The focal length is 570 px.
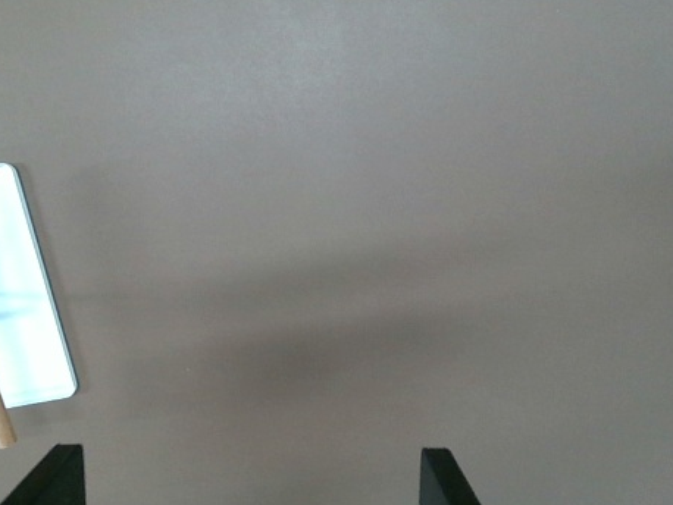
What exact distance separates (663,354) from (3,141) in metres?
0.669

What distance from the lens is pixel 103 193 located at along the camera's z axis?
1.723 ft

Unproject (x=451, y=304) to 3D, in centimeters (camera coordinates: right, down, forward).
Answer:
(11.0, 5.0, 56.2)

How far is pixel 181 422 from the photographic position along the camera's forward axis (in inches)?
22.62

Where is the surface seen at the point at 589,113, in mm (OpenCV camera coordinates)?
(229, -126, 531)

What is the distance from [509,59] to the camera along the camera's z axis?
0.519 m

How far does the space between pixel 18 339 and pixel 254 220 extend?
0.879 feet

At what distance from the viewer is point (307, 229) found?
54.1 cm

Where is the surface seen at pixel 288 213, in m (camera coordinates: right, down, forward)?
(-0.046, -0.037, 0.537)

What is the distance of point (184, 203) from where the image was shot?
53.1 cm

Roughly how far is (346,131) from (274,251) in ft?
0.432

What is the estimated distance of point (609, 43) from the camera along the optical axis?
52.0 centimetres

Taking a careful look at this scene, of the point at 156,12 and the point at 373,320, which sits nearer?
the point at 156,12

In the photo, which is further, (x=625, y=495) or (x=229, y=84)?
(x=625, y=495)

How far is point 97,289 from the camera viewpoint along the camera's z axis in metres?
0.543

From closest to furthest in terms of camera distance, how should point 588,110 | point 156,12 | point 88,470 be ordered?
point 156,12
point 588,110
point 88,470

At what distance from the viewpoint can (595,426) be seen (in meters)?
0.593

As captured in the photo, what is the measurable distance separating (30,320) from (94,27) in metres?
0.290

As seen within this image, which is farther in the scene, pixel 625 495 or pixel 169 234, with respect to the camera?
pixel 625 495

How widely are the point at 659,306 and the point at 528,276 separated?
5.13 inches

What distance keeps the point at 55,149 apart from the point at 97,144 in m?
0.041

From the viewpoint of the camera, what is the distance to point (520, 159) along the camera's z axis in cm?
53.7

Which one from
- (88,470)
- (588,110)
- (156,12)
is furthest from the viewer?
(88,470)
